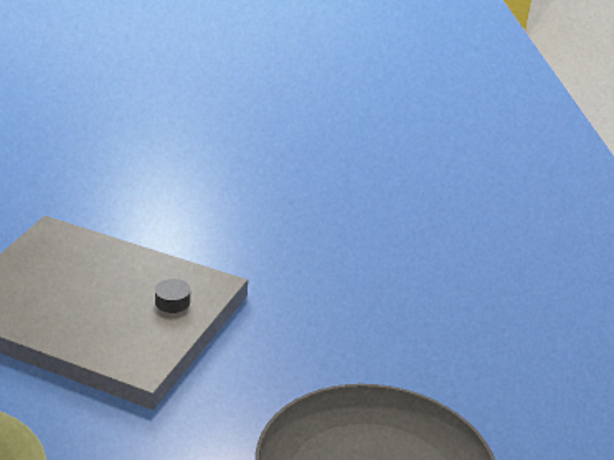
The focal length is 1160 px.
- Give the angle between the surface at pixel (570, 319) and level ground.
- 0°
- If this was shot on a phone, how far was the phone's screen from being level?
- 56°
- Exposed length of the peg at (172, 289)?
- 0.013 meters
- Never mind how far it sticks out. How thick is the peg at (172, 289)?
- 0.029 meters
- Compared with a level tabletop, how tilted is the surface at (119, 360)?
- 0°
